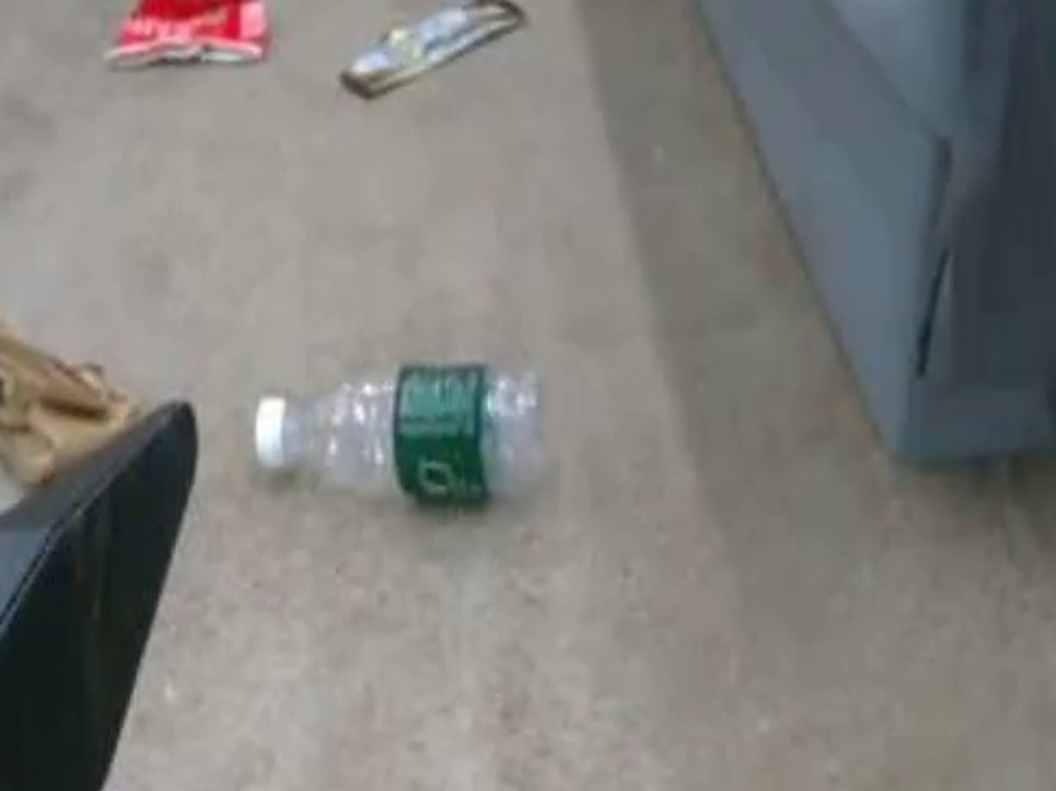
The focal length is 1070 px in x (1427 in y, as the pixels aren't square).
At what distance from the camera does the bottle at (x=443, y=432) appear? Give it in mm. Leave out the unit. 622
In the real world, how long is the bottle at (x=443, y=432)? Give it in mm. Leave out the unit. 176
